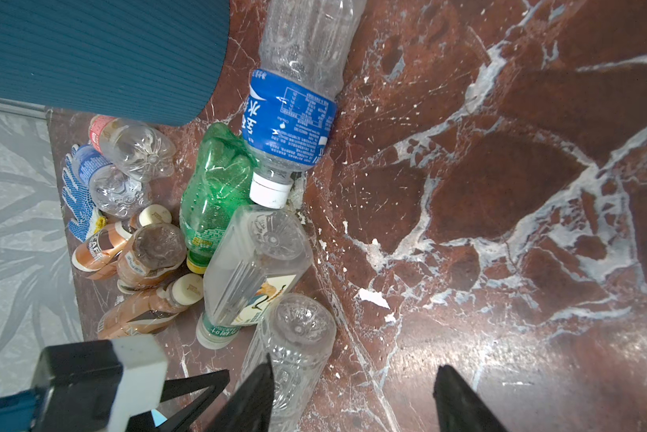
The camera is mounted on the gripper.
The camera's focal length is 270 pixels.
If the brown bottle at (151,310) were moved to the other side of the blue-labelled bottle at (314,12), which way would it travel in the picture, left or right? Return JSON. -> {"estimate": "right"}
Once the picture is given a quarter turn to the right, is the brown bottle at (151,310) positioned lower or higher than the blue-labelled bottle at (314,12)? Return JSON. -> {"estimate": "higher"}
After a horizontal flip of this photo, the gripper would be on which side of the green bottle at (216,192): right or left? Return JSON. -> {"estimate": "left"}
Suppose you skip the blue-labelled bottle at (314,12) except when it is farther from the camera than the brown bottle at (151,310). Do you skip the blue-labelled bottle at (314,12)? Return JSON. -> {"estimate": "yes"}
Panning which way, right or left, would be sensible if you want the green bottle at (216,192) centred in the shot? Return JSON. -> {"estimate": "left"}
